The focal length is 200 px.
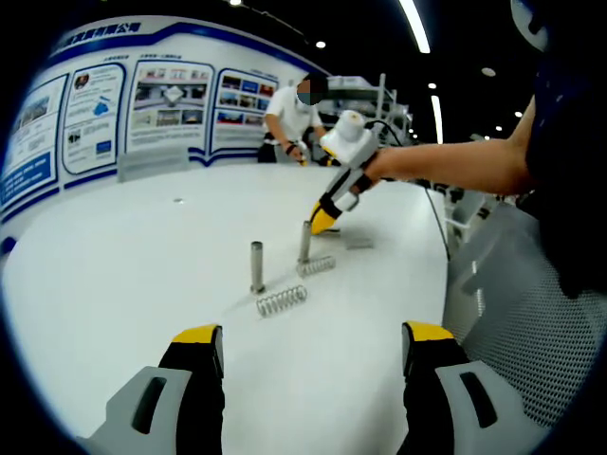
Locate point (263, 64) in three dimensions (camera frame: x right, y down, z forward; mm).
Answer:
(-610, -2253, 1944)

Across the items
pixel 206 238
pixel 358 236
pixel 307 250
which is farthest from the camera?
pixel 358 236

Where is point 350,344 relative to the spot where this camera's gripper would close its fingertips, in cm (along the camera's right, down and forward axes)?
(3.4, 4.3, 4.4)

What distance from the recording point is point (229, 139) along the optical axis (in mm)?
2171

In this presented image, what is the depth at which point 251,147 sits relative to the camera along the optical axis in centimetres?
246.0

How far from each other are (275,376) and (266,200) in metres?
0.449

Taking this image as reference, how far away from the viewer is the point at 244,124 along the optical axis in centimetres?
222.0

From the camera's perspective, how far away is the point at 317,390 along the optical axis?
11.6 cm

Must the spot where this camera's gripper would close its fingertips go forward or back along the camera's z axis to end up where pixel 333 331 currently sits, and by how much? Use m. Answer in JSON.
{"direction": "forward", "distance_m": 0.057}

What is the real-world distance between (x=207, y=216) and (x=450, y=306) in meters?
0.462

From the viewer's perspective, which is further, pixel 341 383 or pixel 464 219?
pixel 464 219

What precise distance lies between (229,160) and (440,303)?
8.513ft

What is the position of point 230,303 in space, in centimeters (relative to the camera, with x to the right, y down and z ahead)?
(-8.0, 7.3, 18.7)

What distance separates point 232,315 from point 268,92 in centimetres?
293.3

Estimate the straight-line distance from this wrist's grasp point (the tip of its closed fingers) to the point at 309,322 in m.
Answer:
0.070

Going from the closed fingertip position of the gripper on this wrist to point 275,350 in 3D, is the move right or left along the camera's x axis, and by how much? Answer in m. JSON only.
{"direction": "left", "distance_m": 0.031}

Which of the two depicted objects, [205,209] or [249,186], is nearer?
[205,209]

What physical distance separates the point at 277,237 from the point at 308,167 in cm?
114.5

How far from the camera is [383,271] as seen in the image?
0.904 ft

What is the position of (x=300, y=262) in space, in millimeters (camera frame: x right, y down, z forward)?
(-12, 40, 271)

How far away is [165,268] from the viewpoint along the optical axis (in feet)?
0.692

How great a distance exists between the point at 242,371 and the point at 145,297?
0.140 m

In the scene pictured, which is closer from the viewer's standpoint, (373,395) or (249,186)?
(373,395)

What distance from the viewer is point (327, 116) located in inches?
90.42

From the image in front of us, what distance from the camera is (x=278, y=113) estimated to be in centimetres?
124.1

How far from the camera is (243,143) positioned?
2.340 m

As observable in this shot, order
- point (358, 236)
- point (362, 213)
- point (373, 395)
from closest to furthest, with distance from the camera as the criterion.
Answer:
1. point (373, 395)
2. point (358, 236)
3. point (362, 213)
